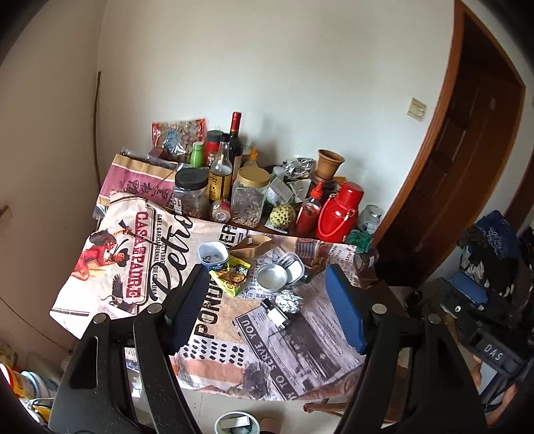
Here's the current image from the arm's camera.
* **far object the clay pot at (329,164) vs the yellow-green snack wrapper at (232,274):** The clay pot
* **the crumpled foil ball at (288,300)/the blue-white yogurt cup at (213,255) closer to camera:** The crumpled foil ball
* **the blue-white yogurt cup at (213,255) width across:** 7 cm
